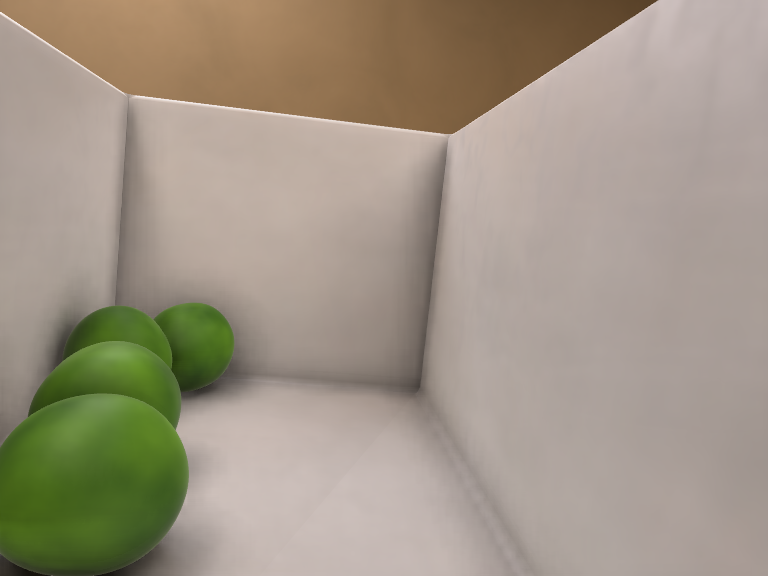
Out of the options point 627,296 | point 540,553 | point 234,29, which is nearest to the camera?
point 627,296

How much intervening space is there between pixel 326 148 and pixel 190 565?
423 millimetres

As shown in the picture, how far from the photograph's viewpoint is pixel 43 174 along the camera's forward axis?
429 mm

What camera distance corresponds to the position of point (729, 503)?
0.572 ft

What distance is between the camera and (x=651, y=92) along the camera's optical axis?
0.24 m

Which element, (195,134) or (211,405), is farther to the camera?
(195,134)

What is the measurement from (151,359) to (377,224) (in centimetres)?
30.6

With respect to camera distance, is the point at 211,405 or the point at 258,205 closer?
the point at 211,405

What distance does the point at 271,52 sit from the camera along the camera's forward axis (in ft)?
7.08

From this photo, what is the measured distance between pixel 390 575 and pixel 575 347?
0.14 meters

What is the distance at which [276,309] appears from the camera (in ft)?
2.06

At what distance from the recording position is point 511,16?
2427 millimetres

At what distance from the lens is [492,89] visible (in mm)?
2440

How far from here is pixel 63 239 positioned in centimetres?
47.4

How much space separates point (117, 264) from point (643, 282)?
520 millimetres

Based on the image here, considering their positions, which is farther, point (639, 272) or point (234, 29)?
point (234, 29)

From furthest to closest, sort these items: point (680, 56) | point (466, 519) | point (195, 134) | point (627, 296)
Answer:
point (195, 134) > point (466, 519) > point (627, 296) > point (680, 56)

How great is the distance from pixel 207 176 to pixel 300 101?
1697 mm

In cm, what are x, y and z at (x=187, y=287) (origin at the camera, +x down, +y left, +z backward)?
(-0.1, 19.5, -61.8)

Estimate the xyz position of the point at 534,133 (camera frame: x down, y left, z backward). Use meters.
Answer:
(-0.091, -0.089, -0.369)

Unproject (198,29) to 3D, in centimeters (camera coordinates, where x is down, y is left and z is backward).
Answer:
(-86.0, 61.7, -207.4)

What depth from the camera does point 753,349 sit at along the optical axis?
171 millimetres

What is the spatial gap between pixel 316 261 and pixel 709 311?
47.0 centimetres
